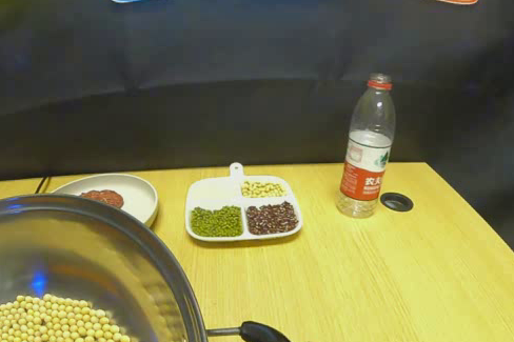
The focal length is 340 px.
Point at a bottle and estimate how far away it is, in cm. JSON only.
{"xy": [372, 118], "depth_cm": 38.5}
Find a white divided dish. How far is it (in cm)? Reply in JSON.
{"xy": [217, 192], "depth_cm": 51.3}
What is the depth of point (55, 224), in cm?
21.4
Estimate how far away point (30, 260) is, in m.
0.224
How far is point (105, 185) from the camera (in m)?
0.533
